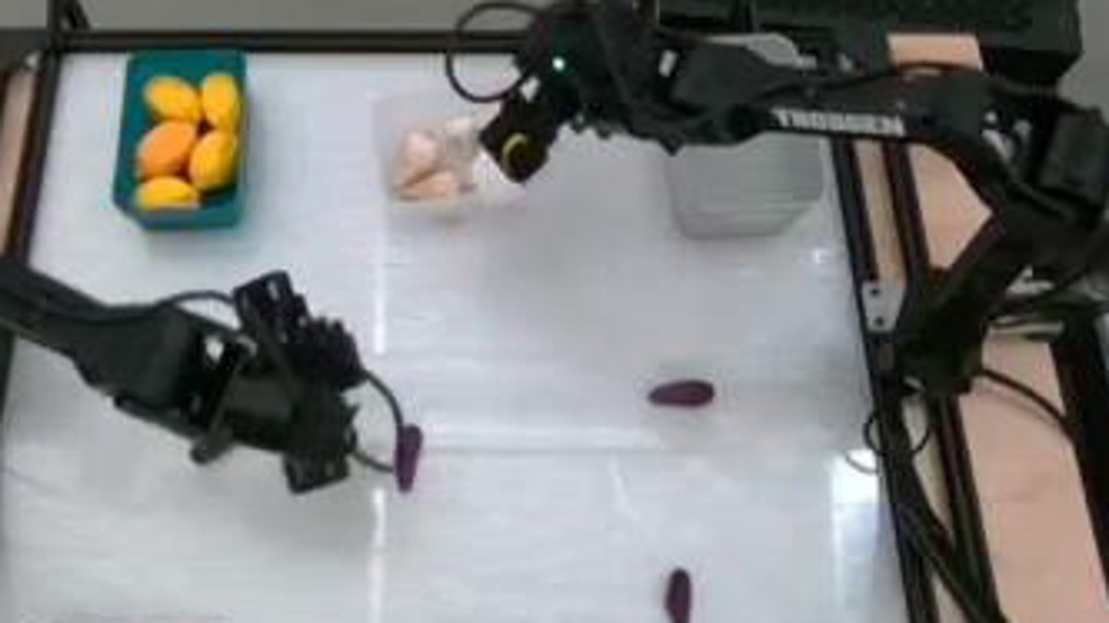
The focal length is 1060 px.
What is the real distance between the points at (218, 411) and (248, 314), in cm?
15.4
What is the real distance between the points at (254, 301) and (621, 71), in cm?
35.4
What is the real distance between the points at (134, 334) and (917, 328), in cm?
63.8
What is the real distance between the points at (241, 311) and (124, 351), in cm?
18.6
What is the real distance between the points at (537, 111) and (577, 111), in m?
0.06
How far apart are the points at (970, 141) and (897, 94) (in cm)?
5.5
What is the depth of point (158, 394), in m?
0.72
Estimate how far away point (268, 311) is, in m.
0.88
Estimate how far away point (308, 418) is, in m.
0.74
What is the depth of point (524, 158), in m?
0.94
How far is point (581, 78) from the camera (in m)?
0.83
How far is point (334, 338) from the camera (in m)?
0.83
